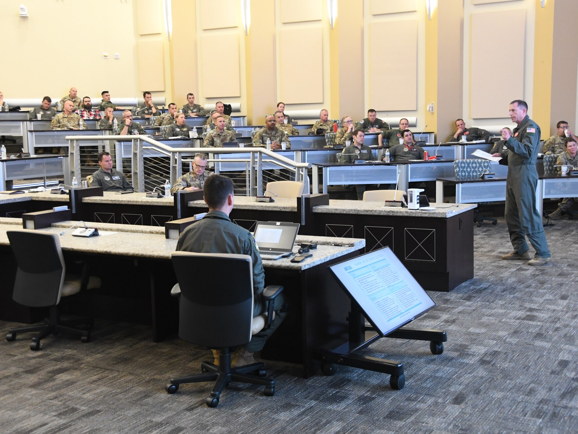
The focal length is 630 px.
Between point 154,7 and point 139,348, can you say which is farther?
point 154,7

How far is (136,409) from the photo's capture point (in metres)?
3.25

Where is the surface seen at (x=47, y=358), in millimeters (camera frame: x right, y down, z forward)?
(-1557, 908, 4086)

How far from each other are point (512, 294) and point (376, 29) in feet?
32.1

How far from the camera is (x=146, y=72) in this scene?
1658cm

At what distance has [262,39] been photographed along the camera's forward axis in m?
15.0

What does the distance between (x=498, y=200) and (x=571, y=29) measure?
5.27 metres

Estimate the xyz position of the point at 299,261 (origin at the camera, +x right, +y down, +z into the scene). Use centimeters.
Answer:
(6, 25, 358)

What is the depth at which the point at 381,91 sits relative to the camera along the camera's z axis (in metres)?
14.1

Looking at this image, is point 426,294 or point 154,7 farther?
point 154,7

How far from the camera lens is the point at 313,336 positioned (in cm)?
369

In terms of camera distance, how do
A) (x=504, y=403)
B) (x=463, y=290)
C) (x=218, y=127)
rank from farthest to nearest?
(x=218, y=127) > (x=463, y=290) > (x=504, y=403)

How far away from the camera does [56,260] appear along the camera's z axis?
4093 mm

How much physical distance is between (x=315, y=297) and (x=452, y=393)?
91 centimetres

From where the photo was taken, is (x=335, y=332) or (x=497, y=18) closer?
(x=335, y=332)

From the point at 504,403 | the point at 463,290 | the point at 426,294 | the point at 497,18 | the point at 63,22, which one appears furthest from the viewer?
the point at 63,22

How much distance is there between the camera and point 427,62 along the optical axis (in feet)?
44.4

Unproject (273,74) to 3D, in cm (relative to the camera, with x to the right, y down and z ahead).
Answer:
(-37, -338, 1509)

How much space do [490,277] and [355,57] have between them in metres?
9.17

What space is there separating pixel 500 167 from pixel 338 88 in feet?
17.2

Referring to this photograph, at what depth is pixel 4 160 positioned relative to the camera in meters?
8.98

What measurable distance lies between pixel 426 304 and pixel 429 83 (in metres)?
10.5

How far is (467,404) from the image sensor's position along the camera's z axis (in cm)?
320
